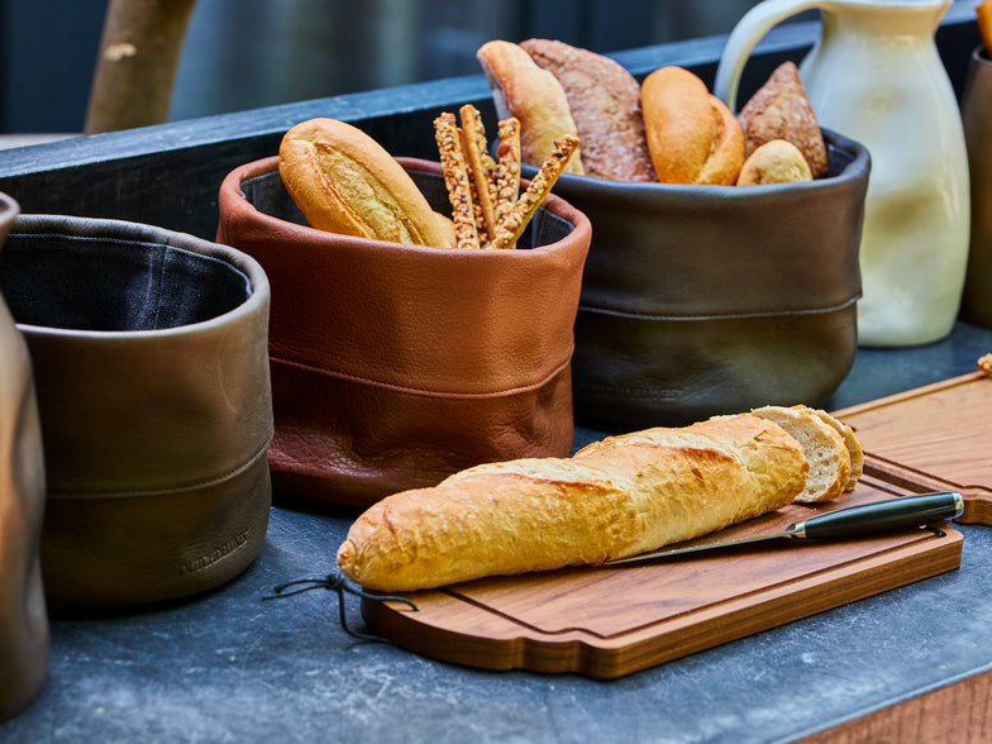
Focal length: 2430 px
The picture puts the bread roll near (576, 505) at a depth of 1.3 metres.
The bread knife has a depth from the camera of 1.4 metres.
The true length of the leather bread basket near (143, 406), not its pixel size, is 0.2 metres.
